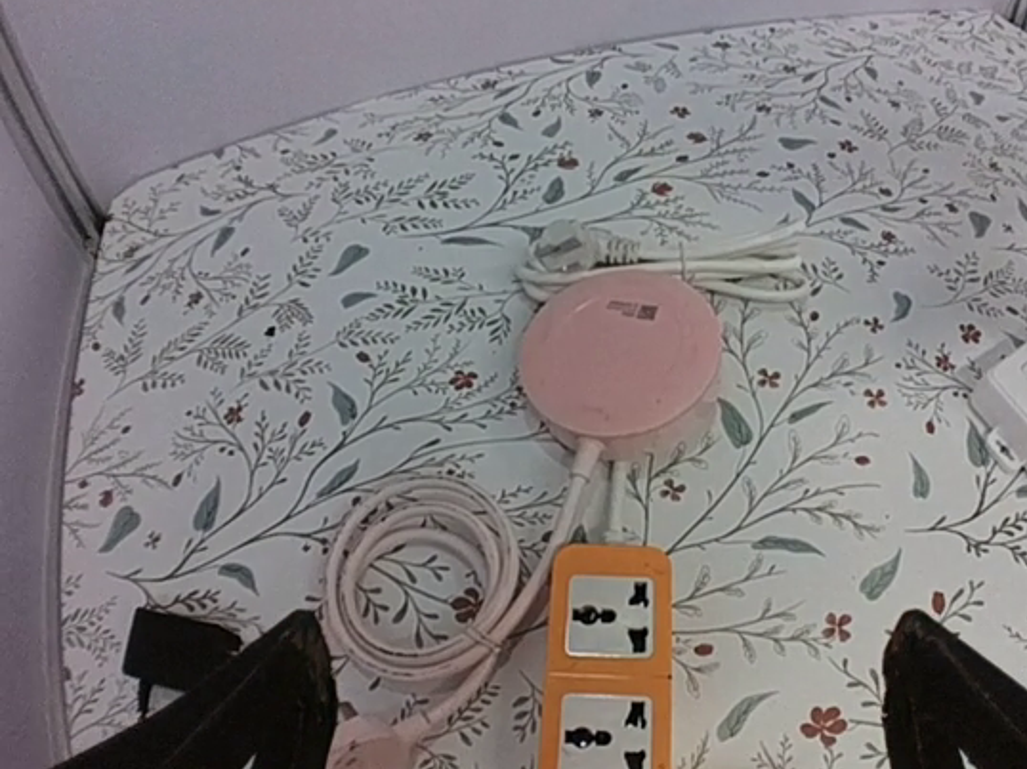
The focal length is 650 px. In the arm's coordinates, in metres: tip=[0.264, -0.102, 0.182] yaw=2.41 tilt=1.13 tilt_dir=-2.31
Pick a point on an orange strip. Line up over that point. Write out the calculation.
Orange strip: at (607, 687)
Where the gripper would land: (600, 731)
Gap right in the image ~ 0.003 m
Gap up in the image ~ 0.018 m
Image right, in the arm's axes = (cos(yaw), sin(yaw)) = (cos(2.41), sin(2.41)) = (-0.744, 0.668)
Image up, in the arm's axes = (-sin(yaw), cos(yaw)) = (-0.668, -0.744)
Move = gap right * image right + gap up * image up = 0.003 * (-0.744, 0.668) + 0.018 * (-0.668, -0.744) = (-0.014, -0.011) m
Target = tip + move = (0.264, -0.102) + (-0.014, -0.011) = (0.250, -0.113) m
Length of the move = sqrt((-0.014)**2 + (-0.011)**2) = 0.018 m
Lined up already (within 0.02 m)? 0.018 < 0.02, so yes
